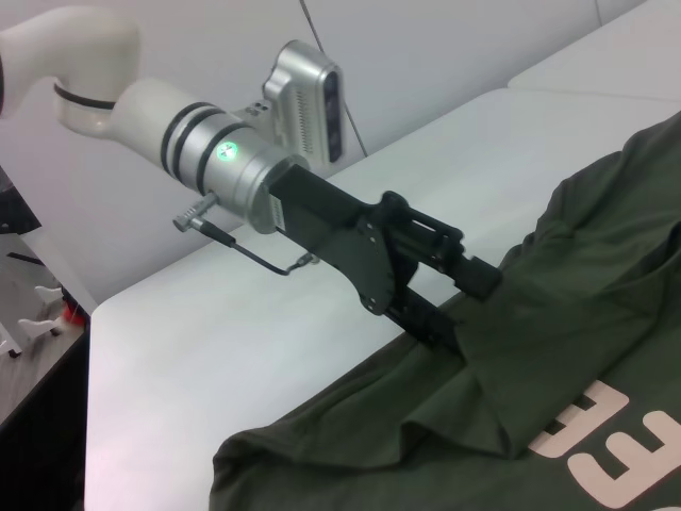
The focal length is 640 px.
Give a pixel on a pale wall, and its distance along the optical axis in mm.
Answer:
(447, 54), 863 mm

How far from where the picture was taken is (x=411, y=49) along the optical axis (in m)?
0.85

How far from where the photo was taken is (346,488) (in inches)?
13.46

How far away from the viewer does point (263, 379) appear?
0.48 m

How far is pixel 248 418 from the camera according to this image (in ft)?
1.47

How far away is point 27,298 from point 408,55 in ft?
9.95

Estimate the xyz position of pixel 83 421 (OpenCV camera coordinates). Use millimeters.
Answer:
(-303, 188, 750)

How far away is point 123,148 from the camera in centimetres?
76.9

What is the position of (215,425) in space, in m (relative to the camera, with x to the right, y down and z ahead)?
(-0.093, 0.118, 0.457)

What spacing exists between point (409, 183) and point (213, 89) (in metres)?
0.27

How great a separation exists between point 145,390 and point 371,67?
0.50 meters

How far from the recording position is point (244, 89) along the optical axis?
0.79 m

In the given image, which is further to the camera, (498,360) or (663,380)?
(498,360)

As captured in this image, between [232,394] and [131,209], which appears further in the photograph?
[131,209]

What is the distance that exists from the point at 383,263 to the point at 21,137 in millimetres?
550

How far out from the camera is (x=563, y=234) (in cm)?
44.0

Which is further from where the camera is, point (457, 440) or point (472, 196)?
point (472, 196)

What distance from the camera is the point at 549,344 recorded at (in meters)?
0.37
